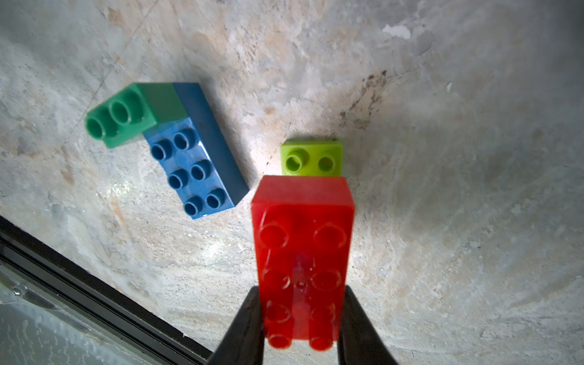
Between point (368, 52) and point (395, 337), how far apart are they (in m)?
0.178

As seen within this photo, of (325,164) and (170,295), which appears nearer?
(325,164)

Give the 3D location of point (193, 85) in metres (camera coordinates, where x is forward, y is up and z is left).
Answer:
(0.104, 0.045, 0.052)

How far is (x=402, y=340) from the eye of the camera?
0.499 feet

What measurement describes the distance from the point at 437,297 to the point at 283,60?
0.524ft

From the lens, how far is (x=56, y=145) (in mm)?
142

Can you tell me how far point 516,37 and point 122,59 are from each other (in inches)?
7.20

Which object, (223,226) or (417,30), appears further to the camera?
(223,226)

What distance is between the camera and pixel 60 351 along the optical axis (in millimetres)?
273

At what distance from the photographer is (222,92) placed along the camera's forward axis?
0.108 meters

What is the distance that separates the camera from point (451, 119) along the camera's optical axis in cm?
9.4

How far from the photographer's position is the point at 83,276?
0.201 metres

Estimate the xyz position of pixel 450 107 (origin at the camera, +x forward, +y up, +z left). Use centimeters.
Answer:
(9.2, 3.1, -7.0)

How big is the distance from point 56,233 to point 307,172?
0.231 meters

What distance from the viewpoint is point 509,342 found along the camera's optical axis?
0.133 meters

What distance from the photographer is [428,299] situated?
5.25 inches

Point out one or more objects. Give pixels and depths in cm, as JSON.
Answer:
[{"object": "lime brick", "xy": [311, 158], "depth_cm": 10.3}]
